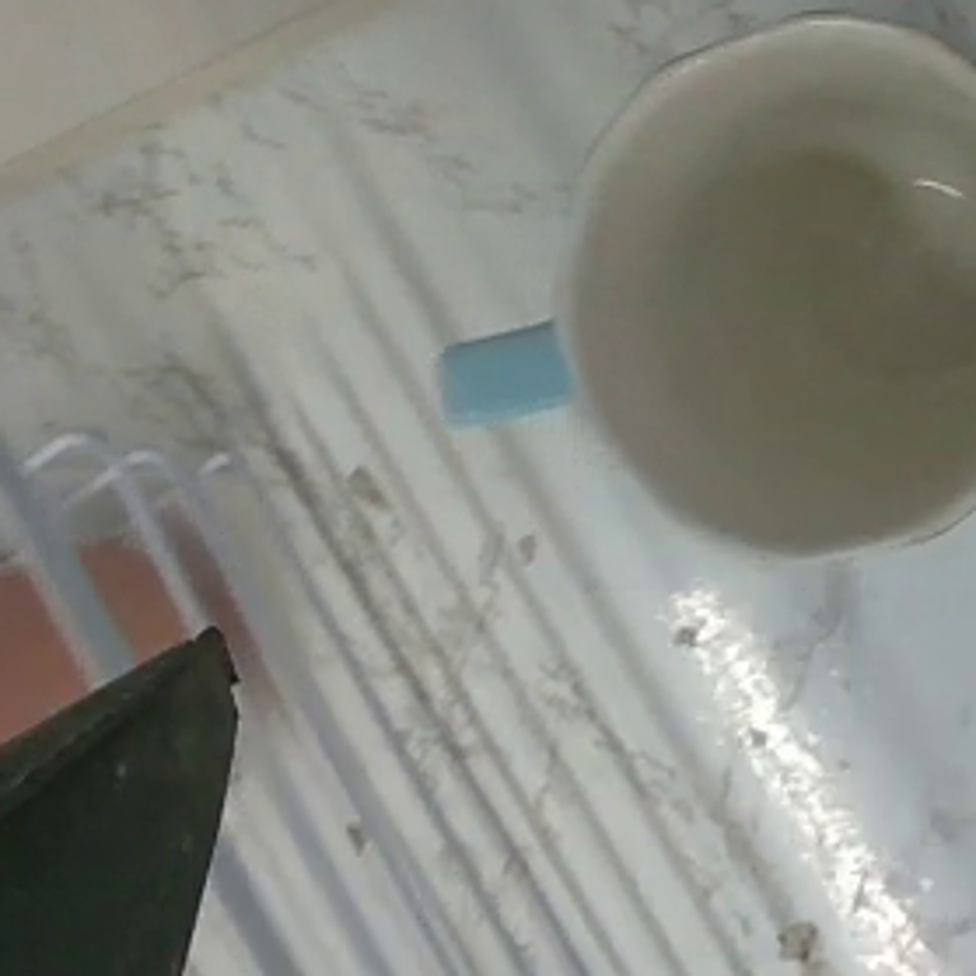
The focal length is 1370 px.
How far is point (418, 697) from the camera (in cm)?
37.4
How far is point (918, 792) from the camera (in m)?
0.329
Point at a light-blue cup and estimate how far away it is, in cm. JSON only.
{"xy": [823, 295], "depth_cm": 31.0}
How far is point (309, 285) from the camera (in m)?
0.366
